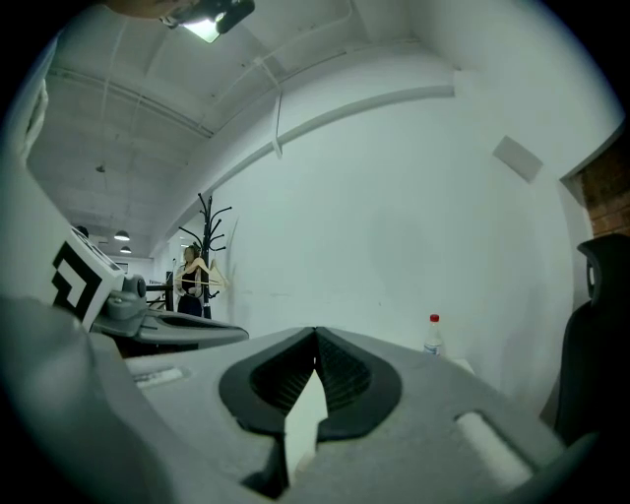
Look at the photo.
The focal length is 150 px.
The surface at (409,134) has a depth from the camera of 59.9 cm.
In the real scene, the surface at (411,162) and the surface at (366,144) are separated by 27.6 cm, point to point.
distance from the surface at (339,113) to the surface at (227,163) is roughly 122.4 cm
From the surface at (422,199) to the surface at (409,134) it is 39.8 cm.
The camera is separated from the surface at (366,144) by 70.8 cm.
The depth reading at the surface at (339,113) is 79.1 cm.
